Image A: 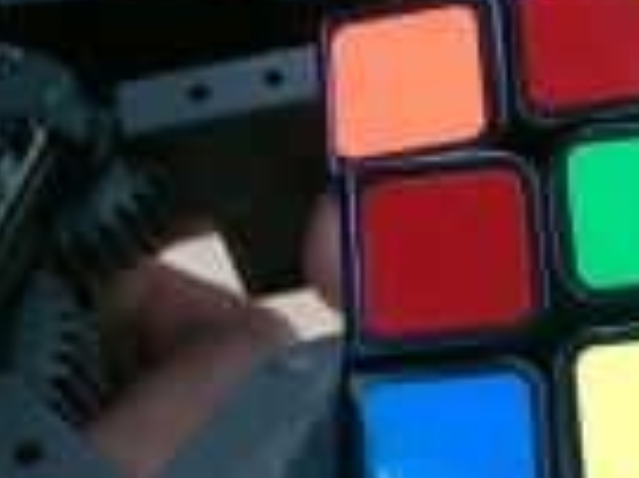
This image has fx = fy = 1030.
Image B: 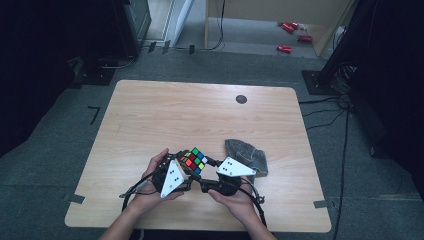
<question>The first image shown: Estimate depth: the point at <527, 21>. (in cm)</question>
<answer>Approximately 9.6 centimeters</answer>
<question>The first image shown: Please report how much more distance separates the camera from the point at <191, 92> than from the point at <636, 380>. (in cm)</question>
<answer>Approximately 7.1 centimeters</answer>
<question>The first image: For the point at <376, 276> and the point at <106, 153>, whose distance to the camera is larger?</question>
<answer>The point at <106, 153></answer>
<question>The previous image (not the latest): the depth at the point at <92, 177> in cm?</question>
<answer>Approximately 14.5 centimeters</answer>
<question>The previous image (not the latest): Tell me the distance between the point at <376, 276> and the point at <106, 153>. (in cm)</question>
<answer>Approximately 6.6 centimeters</answer>
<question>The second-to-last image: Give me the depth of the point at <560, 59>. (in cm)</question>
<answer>Approximately 9.3 centimeters</answer>
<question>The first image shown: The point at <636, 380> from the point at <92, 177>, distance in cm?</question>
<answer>Approximately 8.7 centimeters</answer>
